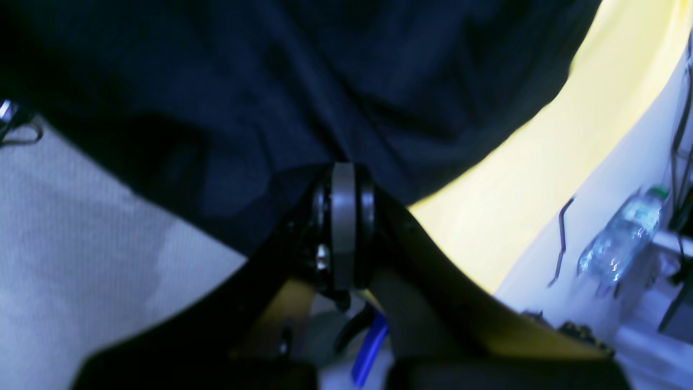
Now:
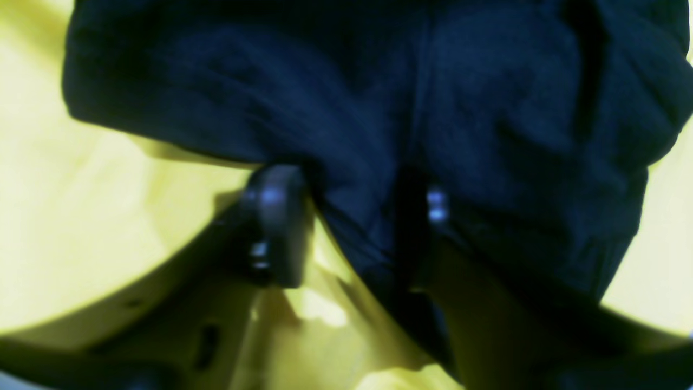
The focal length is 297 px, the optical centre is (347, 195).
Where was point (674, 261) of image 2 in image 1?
[618, 82]
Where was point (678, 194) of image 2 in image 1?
[634, 28]
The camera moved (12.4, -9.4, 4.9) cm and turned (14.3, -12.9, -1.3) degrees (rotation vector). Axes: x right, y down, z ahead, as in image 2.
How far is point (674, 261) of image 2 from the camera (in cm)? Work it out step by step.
Match in image 1: (618, 82)
Lens distortion: too large to triangulate
Depth: about 22.4 cm
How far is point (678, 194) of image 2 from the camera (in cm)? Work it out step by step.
Match in image 1: (634, 28)
Lens distortion: too large to triangulate
Depth: about 20.9 cm
